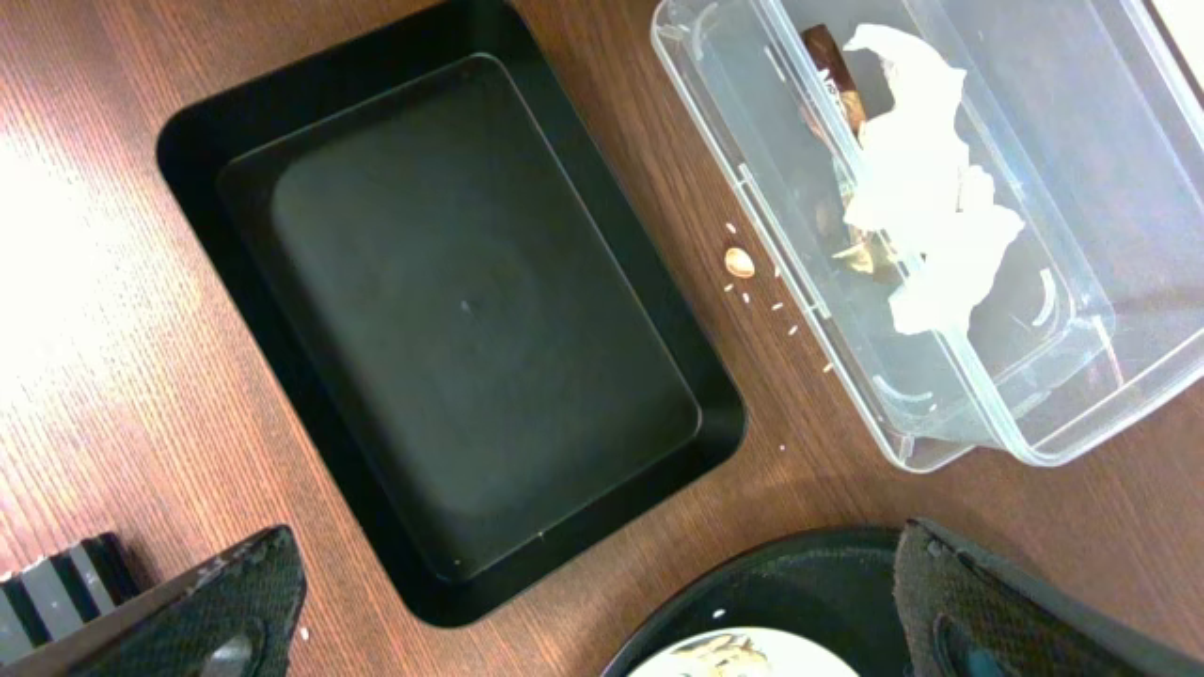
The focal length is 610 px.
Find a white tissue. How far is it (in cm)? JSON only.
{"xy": [926, 194], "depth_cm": 34.1}
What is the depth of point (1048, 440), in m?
0.271
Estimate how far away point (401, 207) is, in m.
0.330
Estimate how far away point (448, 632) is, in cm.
31.0
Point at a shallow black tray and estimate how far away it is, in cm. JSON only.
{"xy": [499, 369], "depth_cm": 33.0}
